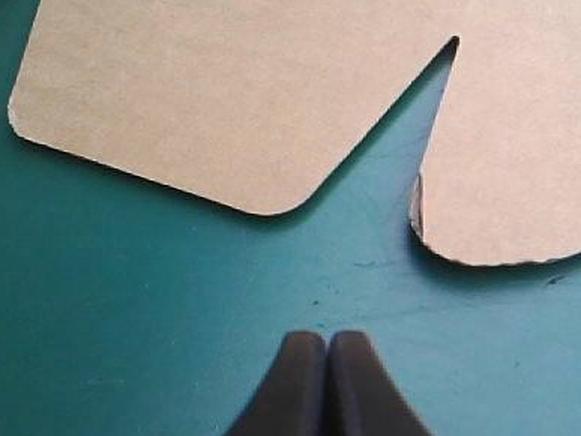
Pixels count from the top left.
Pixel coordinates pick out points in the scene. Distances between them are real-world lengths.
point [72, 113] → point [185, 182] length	2.1 in.
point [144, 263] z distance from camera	10.0 in.
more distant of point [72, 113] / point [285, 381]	Point [72, 113].
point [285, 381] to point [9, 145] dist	8.3 in.
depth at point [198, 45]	11.4 in.
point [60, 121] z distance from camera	11.0 in.
